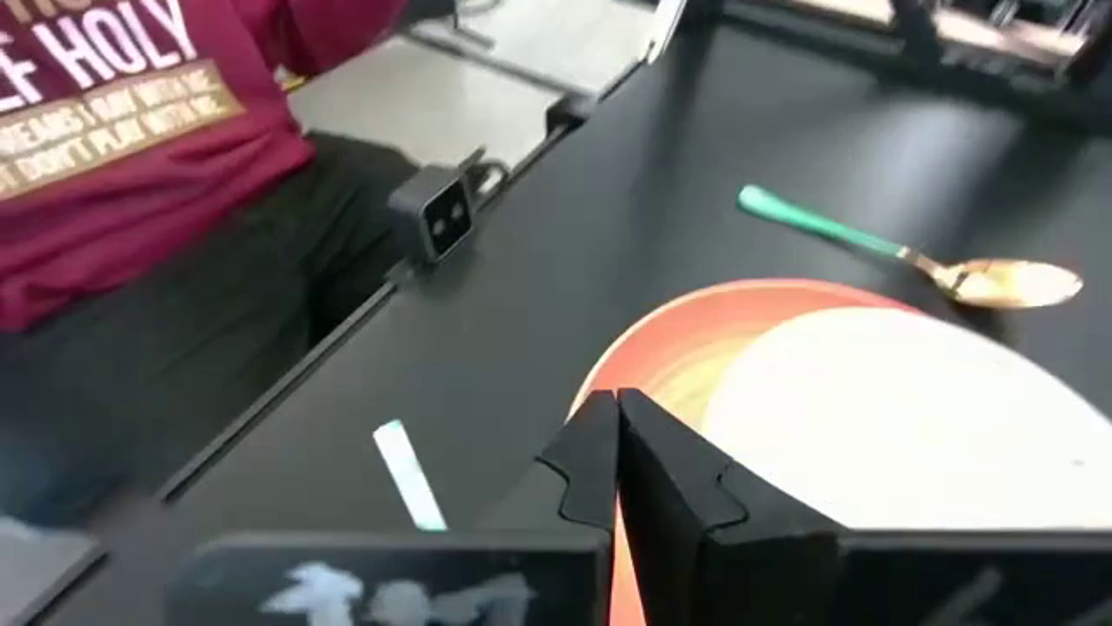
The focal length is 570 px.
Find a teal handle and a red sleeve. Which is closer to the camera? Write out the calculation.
Teal handle: pixel (758, 200), depth ≈ 40.0 cm
Red sleeve: pixel (310, 33), depth ≈ 71.8 cm
Comparison: 40.0 < 71.8
Closer: teal handle
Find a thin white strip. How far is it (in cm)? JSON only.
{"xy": [391, 440], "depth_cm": 28.2}
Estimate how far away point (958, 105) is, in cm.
49.4
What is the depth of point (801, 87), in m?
0.51
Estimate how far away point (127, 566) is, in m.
0.24
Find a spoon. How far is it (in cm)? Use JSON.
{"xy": [994, 284], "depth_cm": 33.9}
